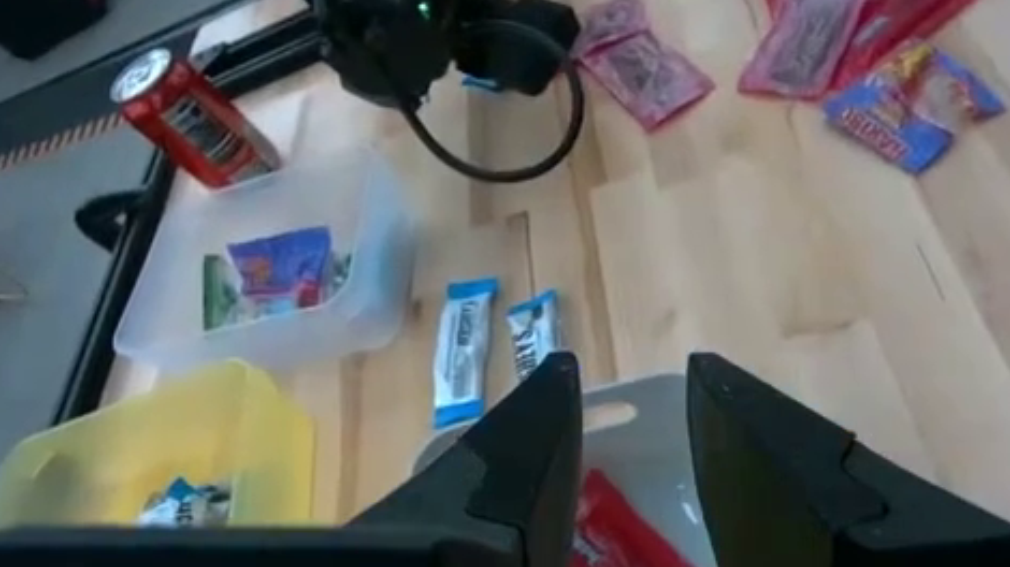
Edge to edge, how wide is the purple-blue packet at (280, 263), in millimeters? Looks like 45 millimeters.
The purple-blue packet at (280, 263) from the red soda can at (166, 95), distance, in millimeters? ~161 millimeters
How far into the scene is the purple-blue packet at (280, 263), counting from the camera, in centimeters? 49 centimeters or so.
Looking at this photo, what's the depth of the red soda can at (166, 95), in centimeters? The camera is 52 centimeters from the red soda can at (166, 95).
